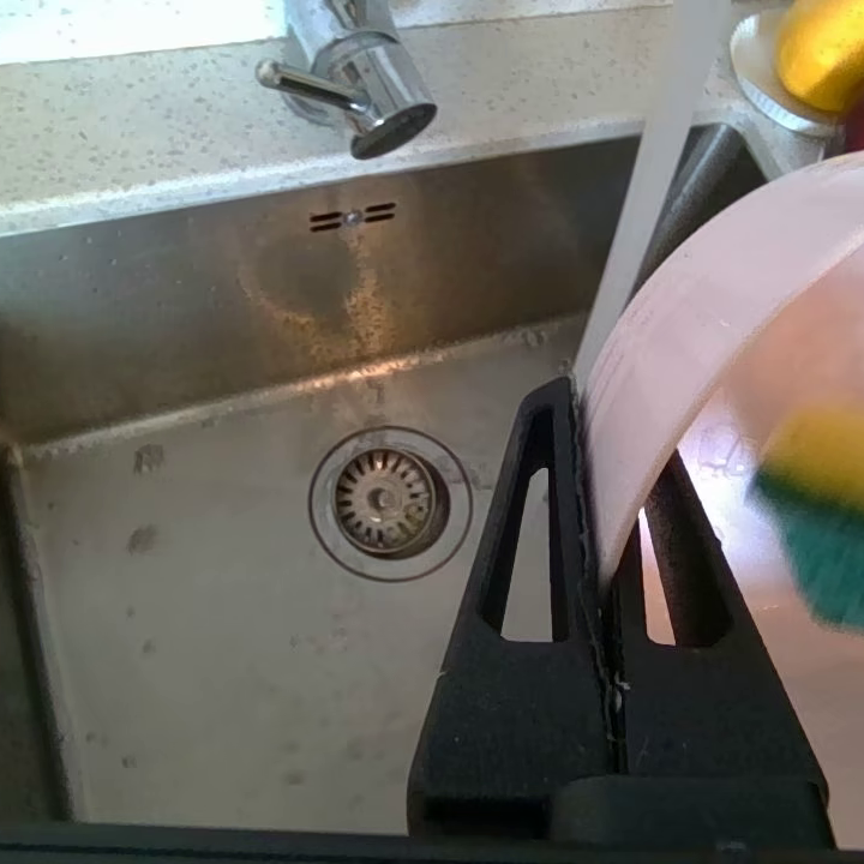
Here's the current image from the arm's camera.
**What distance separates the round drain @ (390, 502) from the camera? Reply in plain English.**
Seen from the camera, the round drain @ (390, 502) lies at a depth of 22.9 in.

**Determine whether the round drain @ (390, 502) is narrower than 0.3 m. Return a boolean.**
true

